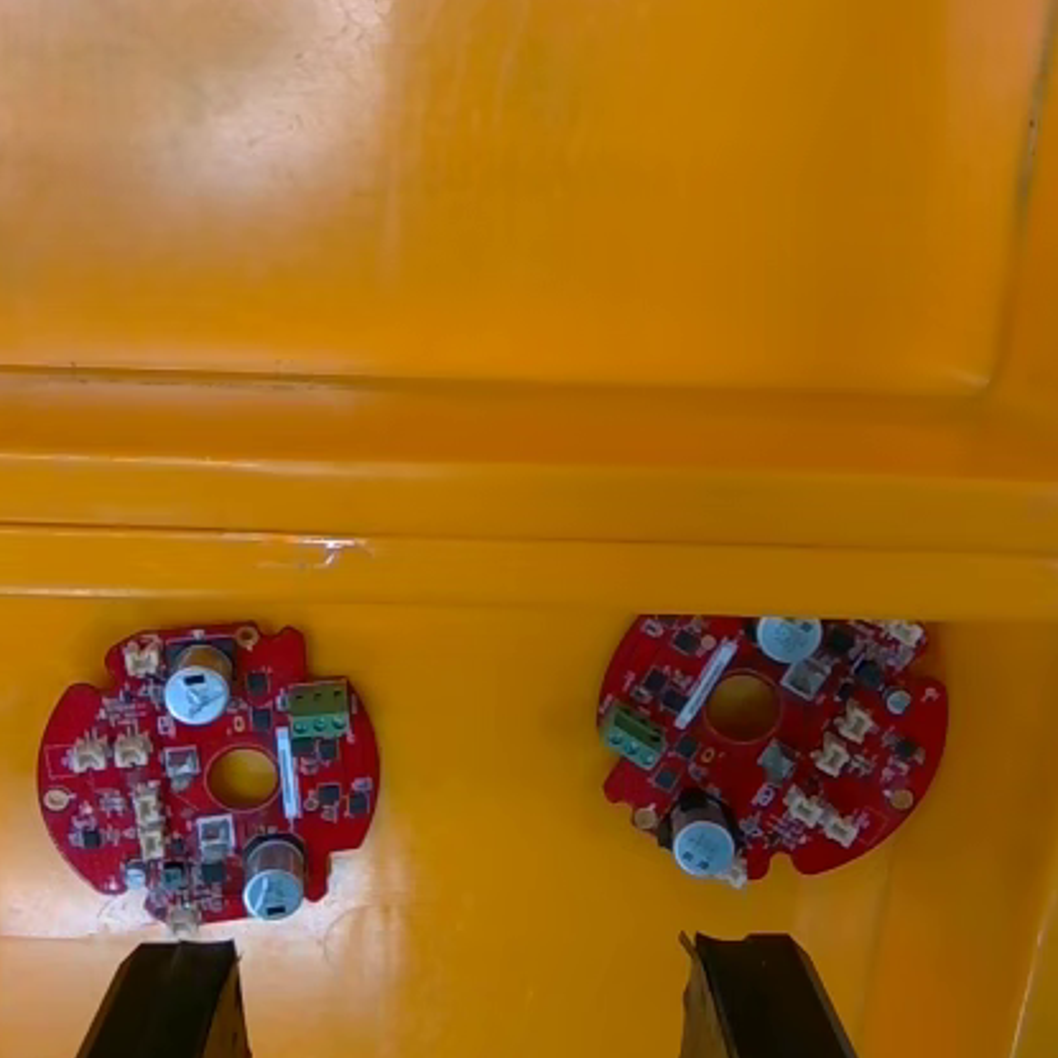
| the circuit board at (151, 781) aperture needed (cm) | 9.1 |
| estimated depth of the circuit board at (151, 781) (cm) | 27.0 |
